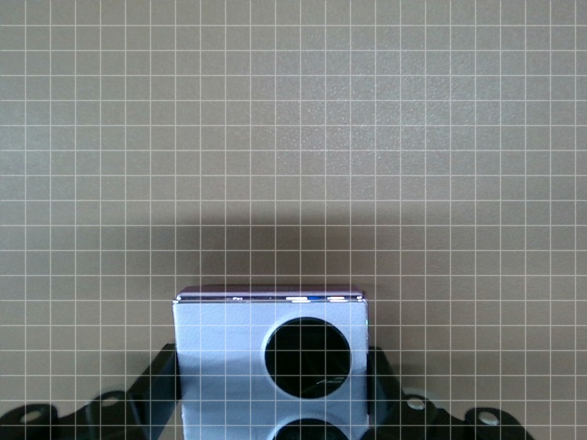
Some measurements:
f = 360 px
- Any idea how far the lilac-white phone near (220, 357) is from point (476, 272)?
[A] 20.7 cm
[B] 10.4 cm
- [B] 10.4 cm
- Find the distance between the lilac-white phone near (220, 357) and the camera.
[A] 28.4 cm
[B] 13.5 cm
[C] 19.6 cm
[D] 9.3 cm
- [B] 13.5 cm
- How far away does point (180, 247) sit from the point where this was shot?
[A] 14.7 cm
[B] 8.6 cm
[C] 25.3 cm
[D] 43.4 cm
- [A] 14.7 cm
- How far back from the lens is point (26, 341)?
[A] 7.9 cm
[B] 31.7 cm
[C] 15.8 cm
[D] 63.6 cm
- [C] 15.8 cm
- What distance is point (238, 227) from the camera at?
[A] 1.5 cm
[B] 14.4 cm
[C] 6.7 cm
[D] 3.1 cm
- [B] 14.4 cm
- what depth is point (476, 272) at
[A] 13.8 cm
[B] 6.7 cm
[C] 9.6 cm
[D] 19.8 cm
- [A] 13.8 cm
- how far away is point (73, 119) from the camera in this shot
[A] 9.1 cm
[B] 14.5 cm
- [B] 14.5 cm
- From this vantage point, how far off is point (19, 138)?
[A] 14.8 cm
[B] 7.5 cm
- [A] 14.8 cm
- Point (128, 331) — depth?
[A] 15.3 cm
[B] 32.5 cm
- [A] 15.3 cm
